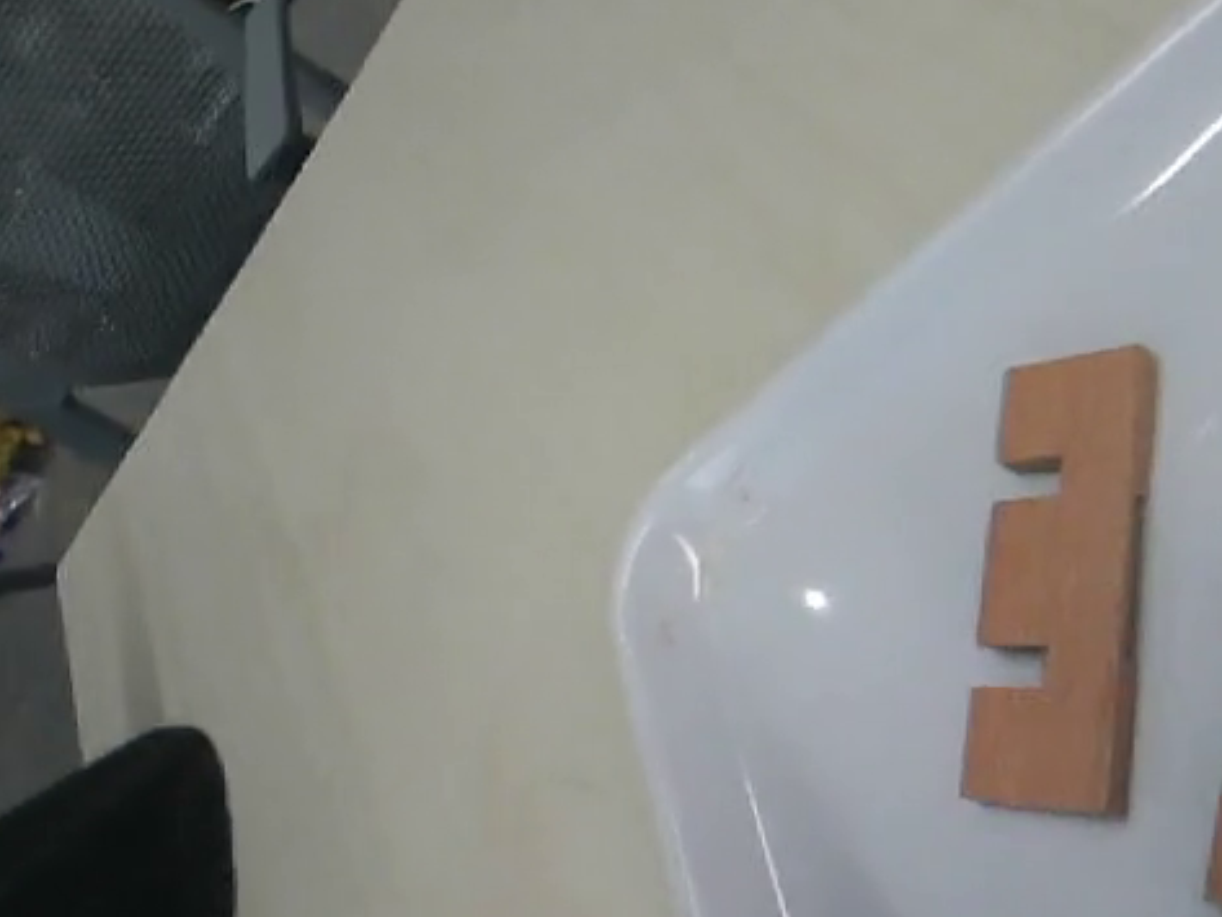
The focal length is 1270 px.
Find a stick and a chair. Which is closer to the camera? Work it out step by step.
Stick: pixel (1063, 585), depth ~ 20.3 cm
Chair: pixel (76, 145), depth ~ 89.9 cm
Depths: 20.3 < 89.9
Closer: stick
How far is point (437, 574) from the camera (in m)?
0.33
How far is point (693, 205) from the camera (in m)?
0.31
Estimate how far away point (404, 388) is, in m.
0.38
